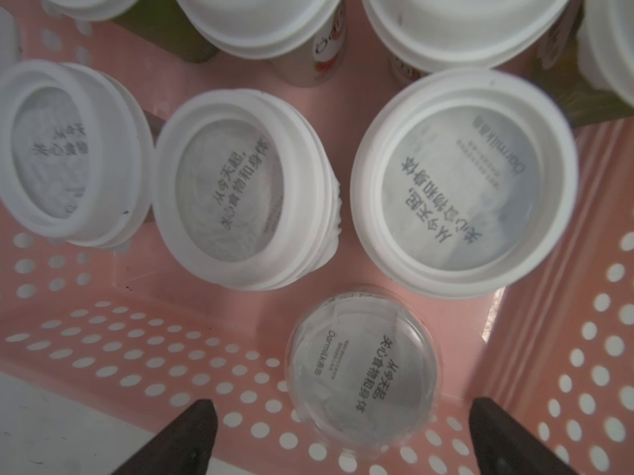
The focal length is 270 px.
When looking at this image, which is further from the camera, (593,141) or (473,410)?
(593,141)

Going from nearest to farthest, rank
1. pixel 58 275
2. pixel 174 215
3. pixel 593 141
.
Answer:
1. pixel 174 215
2. pixel 593 141
3. pixel 58 275

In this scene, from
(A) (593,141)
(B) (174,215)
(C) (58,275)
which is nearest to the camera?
(B) (174,215)

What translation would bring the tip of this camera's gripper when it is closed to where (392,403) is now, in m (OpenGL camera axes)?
(0.031, -0.015, -0.023)

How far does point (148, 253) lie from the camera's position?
0.204 m

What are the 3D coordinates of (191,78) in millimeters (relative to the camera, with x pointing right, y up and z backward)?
(-81, 96, -180)

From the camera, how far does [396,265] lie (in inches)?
3.82

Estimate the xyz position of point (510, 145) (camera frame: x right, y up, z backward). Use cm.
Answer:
(6.3, 2.8, -8.6)

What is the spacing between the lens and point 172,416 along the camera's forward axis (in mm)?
120

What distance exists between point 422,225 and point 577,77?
0.083 metres

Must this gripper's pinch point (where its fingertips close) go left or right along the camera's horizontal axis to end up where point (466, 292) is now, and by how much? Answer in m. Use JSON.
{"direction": "right", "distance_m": 0.050}

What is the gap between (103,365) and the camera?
14.1cm

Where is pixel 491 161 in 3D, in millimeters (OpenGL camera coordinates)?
(58, 24, -89)

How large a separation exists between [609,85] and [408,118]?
0.216 ft

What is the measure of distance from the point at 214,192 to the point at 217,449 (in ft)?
0.336

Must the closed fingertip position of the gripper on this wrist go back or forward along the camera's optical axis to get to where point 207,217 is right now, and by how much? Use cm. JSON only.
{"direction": "forward", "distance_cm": 1.9}

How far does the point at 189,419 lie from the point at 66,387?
0.317 feet

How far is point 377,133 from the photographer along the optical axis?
0.303 ft

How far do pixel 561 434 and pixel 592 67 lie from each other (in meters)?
0.161

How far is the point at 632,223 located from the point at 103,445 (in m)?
0.415

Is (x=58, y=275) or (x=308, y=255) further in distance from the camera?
(x=58, y=275)

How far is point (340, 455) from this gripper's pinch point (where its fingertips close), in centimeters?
4.8

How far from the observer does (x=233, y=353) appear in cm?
16.6

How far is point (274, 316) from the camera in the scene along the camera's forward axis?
0.188 metres

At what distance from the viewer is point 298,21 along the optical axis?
10.0 centimetres

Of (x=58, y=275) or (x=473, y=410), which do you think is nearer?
(x=473, y=410)

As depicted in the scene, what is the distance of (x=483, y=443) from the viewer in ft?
0.246
